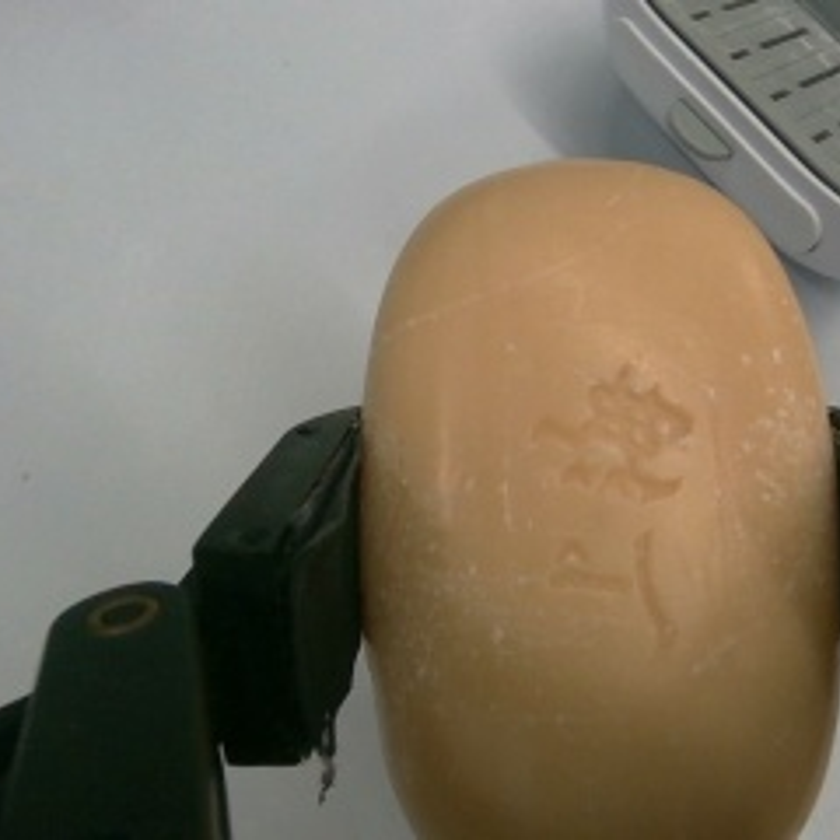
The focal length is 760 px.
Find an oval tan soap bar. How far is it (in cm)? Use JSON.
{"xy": [600, 551], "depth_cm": 6.9}
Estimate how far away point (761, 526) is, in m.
0.072
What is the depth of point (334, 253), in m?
0.219
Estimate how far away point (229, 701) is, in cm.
6.8
